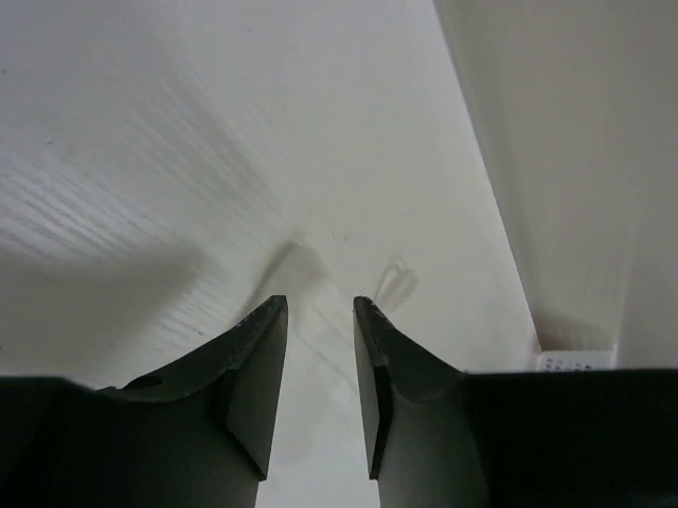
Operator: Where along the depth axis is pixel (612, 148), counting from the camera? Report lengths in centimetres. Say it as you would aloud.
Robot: Thirty-three centimetres.
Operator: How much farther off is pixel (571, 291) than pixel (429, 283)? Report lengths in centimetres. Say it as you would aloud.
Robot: Twenty-four centimetres.
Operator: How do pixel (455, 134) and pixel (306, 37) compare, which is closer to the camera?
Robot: Pixel (306, 37).
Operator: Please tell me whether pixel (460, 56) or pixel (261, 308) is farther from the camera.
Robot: Pixel (460, 56).
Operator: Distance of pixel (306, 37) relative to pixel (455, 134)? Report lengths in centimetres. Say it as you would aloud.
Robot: Seventeen centimetres.
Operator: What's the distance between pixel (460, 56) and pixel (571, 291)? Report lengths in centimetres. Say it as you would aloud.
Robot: Thirty-nine centimetres.
